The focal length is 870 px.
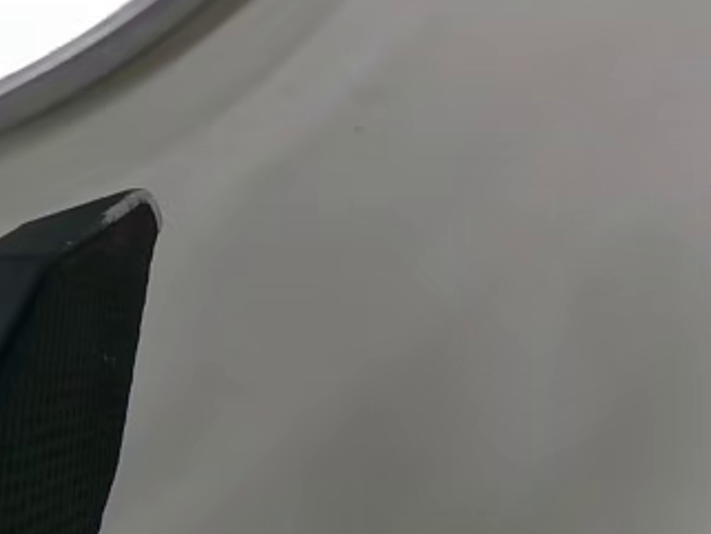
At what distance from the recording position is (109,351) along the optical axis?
0.086 metres

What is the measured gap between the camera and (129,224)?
0.093 m

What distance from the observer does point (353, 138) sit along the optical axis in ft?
0.527

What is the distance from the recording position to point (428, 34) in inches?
6.43

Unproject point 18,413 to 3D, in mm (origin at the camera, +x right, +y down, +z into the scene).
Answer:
(-25, 11, 66)

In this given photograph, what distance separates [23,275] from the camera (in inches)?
2.82

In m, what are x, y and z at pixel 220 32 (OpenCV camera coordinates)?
(-0.026, -0.046, 0.165)

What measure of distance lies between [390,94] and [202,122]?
3.6 cm

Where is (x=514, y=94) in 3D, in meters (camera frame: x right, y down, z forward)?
(0.030, -0.033, 0.161)

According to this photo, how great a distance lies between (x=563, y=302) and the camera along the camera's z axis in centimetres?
14.7

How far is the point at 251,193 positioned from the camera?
159mm

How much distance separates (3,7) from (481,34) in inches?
3.72

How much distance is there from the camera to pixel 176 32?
165 millimetres

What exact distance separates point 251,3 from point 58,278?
0.107 meters

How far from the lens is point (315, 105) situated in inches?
6.37
